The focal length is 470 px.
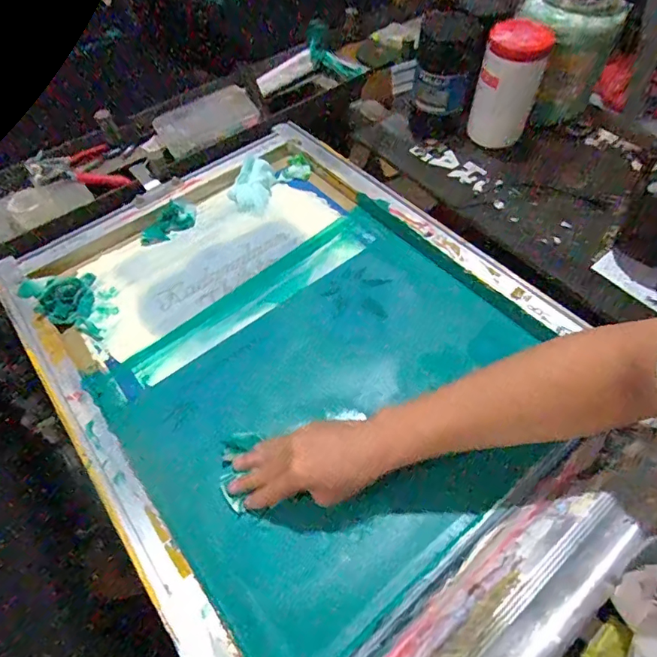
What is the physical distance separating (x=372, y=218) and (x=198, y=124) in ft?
1.339

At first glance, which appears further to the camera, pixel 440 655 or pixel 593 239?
pixel 593 239

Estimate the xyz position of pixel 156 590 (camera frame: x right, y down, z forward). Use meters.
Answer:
(-0.152, 0.232, 0.419)

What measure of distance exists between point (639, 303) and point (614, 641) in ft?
1.510

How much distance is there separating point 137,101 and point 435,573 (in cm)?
86.1

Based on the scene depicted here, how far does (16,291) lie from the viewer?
0.639m

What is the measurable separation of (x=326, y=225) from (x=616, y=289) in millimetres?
426

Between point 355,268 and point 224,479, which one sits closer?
point 224,479

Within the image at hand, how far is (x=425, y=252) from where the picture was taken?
2.136 ft

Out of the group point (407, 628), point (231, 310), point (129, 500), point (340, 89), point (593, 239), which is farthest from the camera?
point (340, 89)

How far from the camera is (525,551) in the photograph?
40.3 centimetres

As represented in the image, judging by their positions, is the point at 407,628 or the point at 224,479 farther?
the point at 224,479

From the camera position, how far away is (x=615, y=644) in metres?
0.354

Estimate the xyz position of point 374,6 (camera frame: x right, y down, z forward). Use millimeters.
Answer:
(86, -600, 882)

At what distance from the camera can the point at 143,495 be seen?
470 mm

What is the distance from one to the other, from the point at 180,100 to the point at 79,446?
63.7 centimetres

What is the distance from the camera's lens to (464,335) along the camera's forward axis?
1.902 feet

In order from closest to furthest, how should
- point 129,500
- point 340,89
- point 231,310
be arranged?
point 129,500
point 231,310
point 340,89

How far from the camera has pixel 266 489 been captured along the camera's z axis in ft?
1.495

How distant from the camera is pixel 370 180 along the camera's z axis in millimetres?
738

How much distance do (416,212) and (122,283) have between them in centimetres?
43.3

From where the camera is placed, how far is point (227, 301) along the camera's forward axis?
2.130ft

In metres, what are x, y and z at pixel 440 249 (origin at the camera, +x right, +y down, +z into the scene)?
(0.152, -0.107, 0.646)
